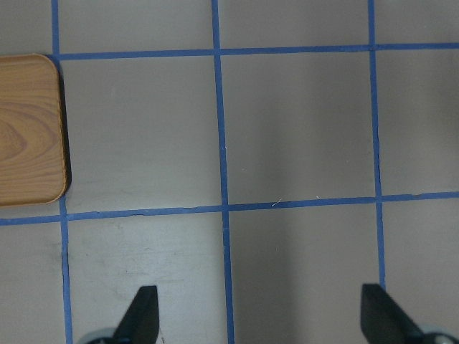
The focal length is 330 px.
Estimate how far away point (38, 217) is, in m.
0.49
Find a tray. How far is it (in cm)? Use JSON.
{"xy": [29, 129], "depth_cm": 49.2}
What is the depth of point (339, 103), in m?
0.52
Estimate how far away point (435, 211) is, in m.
0.53
